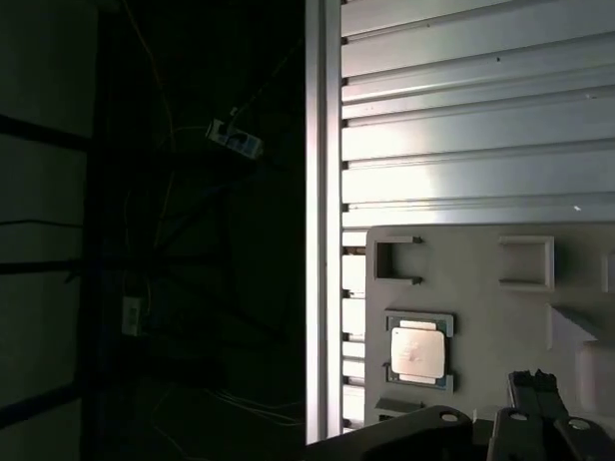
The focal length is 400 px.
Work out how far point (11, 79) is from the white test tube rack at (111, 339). The camera can't see the white test tube rack from here.
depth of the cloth I can't see the cloth here.
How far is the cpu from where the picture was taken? about 30.2 cm
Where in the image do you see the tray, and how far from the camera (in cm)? (472, 298), 30.0 cm
